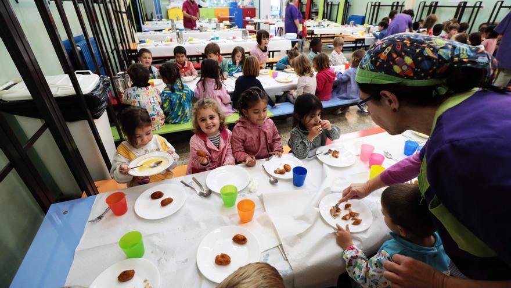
**Question:** How distant is the blonde haired child seen at column 209, row 138 from the white plate with yellow food seen at column 148, row 163? In metres, please. A rough figure will do.
**Answer:** 0.4 meters.

**Question:** Next, the distance between the girl in pink jacket seen at column 254, row 130 and the round white plate seen at column 228, row 248. In metres, please. A rough figure will do.
**Answer:** 0.9 meters.

**Question:** how wide would u say the child seen at column 139, row 148 is
In metres, please. A rough figure will do.
**Answer:** 0.3 meters.

